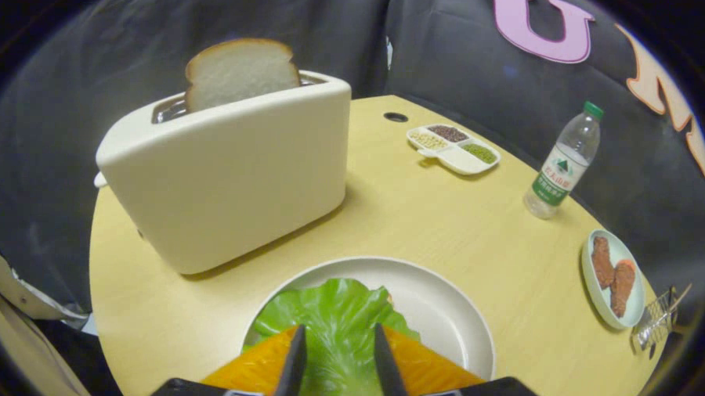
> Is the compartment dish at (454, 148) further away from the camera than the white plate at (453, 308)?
yes
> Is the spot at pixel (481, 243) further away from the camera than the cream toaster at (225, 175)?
yes
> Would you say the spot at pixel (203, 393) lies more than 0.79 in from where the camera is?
yes
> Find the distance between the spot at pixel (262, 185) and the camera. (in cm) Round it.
It's 20 cm away.
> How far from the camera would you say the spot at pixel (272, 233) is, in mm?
It's about 250 mm away.
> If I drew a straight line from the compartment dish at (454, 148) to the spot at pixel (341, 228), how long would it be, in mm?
The distance is about 283 mm.
